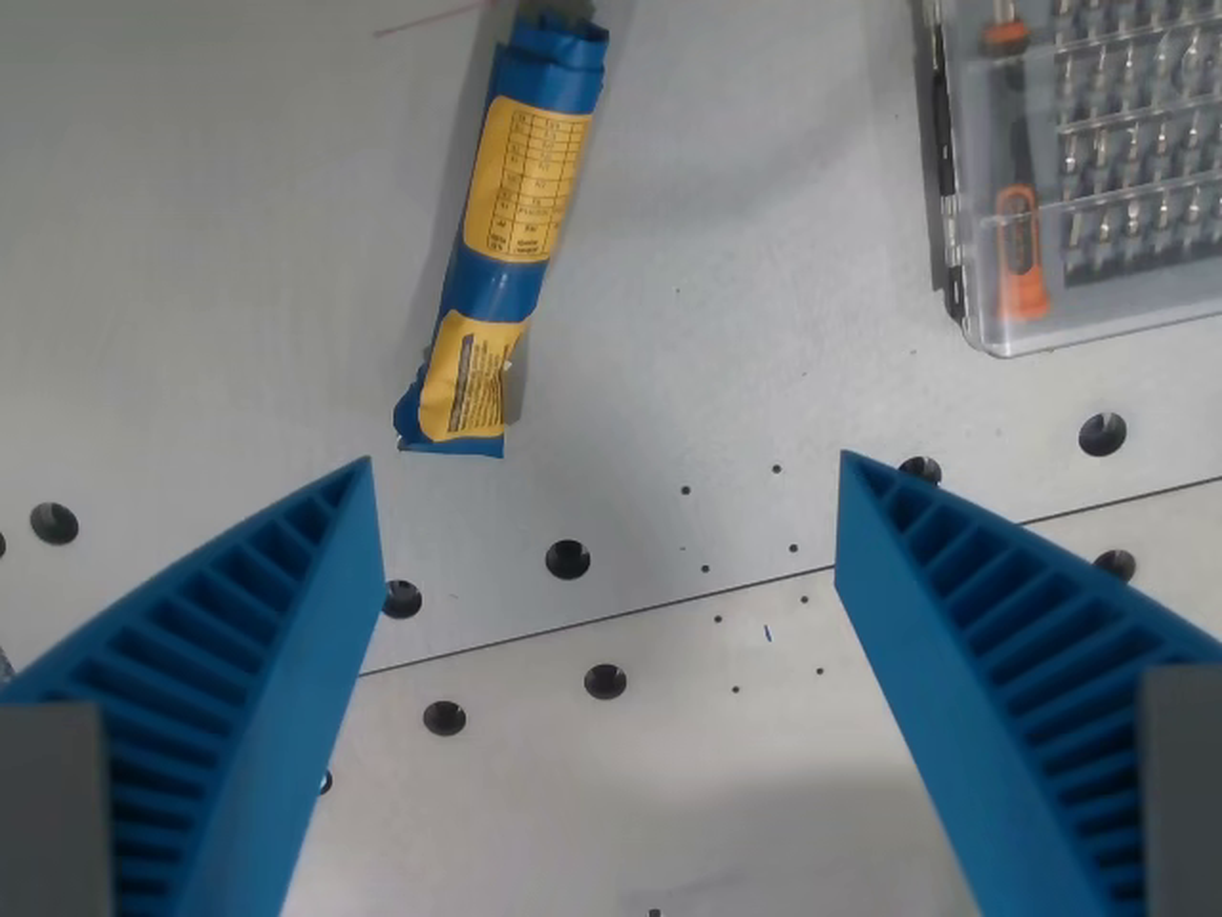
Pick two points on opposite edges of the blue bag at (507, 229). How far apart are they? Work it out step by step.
True size ≈ 3.1 cm
Endpoints: (464, 217), (558, 243)
Size in pixels = √((558 − 464)² + (243 − 217)²) = 98 px
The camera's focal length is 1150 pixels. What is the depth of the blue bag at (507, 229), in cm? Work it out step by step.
Distance = focal length × true size / size in pixels = 1150 × 3.1 / 98 = 36.4 cm
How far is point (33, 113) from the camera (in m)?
0.384
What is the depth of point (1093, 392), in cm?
44.0
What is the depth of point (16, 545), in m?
0.455
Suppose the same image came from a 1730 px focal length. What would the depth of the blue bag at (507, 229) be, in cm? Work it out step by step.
Distance = focal length × true size / size in pixels = 1730 × 3.1 / 98 = 54.7 cm
